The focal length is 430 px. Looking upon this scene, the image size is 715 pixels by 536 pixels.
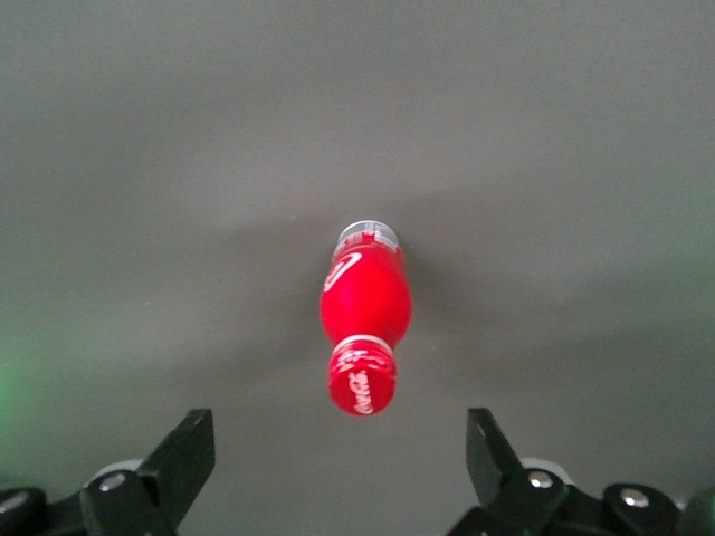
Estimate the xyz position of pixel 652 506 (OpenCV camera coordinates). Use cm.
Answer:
(5.7, 4.6, 8.3)

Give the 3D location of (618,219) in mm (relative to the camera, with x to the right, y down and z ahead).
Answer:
(205, -40, 343)

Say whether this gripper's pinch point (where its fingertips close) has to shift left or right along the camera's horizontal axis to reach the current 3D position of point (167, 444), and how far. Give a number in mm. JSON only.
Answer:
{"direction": "left", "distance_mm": 44}

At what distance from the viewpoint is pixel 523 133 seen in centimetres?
32.1

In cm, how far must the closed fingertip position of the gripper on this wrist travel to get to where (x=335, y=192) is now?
21.3

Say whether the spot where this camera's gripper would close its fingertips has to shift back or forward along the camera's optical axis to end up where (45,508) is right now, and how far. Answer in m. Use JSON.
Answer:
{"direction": "back", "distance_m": 0.056}

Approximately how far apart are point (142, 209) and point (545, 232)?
323mm

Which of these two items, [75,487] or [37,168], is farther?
[75,487]

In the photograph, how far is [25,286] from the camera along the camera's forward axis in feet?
1.182

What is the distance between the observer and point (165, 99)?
31.3 cm

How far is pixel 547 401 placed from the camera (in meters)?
0.398

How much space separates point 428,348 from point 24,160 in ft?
1.171

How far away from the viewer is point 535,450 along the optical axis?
0.417 m

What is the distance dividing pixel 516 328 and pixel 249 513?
32.9 centimetres

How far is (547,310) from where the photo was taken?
1.209 feet

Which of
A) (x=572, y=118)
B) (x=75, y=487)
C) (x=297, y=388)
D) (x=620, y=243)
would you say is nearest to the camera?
(x=572, y=118)

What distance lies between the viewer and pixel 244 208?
339mm

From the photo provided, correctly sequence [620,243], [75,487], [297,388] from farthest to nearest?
1. [75,487]
2. [297,388]
3. [620,243]

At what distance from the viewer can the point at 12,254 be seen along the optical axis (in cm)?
35.1

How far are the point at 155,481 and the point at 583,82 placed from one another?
1.147 feet

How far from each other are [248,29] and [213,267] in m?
0.181

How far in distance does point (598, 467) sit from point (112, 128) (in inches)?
20.83

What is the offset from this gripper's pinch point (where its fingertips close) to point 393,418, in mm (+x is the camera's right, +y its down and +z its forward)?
(39, 87, 249)

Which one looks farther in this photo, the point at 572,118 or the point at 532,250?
the point at 532,250

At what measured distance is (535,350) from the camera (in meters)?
0.381

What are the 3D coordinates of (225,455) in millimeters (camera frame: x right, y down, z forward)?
(-134, 182, 418)

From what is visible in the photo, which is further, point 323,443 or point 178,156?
point 323,443
